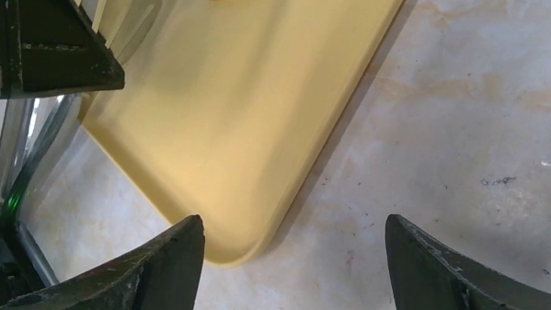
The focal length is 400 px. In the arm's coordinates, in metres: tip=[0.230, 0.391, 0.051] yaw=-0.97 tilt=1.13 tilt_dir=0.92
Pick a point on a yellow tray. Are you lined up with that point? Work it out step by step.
Yellow tray: at (246, 64)
Where the gripper would land if it went straight down: (341, 226)
Offset right in the image ≈ -0.052 m
Offset up in the image ≈ 0.087 m
Image right, in the arm's axes = (cos(yaw), sin(yaw)) = (cos(-0.97), sin(-0.97)) = (0.565, -0.825)
Image up, in the arm's axes = (-sin(yaw), cos(yaw)) = (0.825, 0.565)
Move = offset right * image right + offset up * image up = -0.052 * (0.565, -0.825) + 0.087 * (0.825, 0.565) = (0.042, 0.092) m
New position = tip + move = (0.230, 0.391) + (0.042, 0.092) = (0.272, 0.483) m
Distance to move = sqrt(0.042^2 + 0.092^2) = 0.101 m
Lined up (within 0.02 m)? 0.101 >= 0.02, so no
